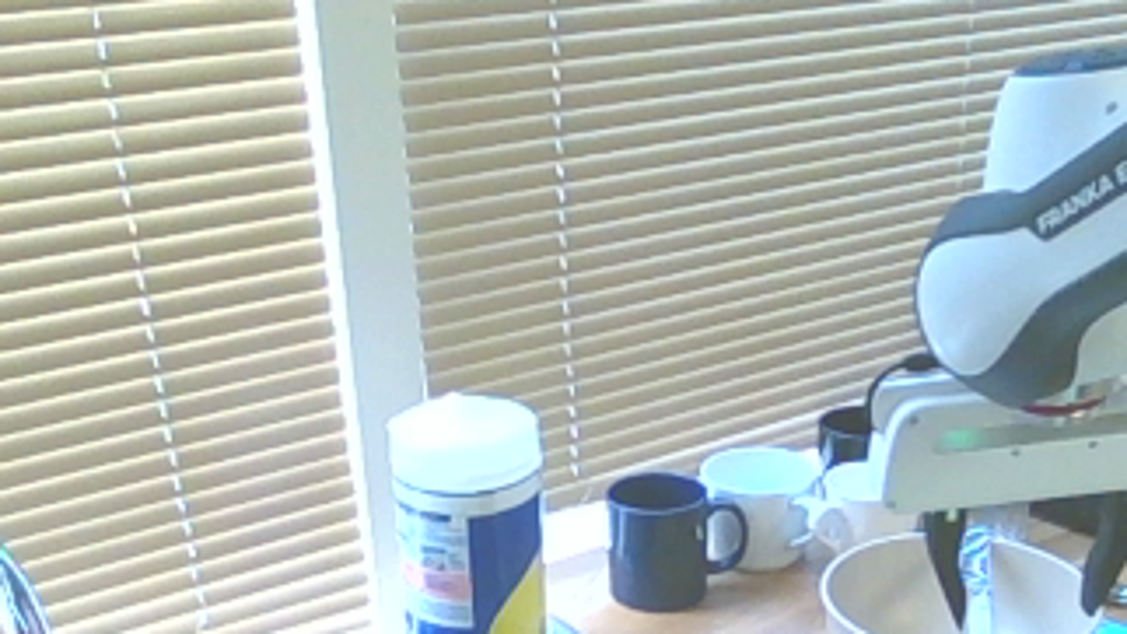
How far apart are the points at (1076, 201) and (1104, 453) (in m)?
0.28
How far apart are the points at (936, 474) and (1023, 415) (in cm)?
5.9
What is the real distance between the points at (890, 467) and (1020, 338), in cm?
20.6
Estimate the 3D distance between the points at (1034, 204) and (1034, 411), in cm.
21.8
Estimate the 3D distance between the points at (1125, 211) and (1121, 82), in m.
0.17
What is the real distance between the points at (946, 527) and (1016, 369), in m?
0.23
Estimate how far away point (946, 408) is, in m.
0.78
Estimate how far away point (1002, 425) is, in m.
0.79
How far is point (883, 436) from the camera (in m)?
0.80
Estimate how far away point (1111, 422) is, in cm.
79.2
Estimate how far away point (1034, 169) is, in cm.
69.7
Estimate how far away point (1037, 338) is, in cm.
59.9
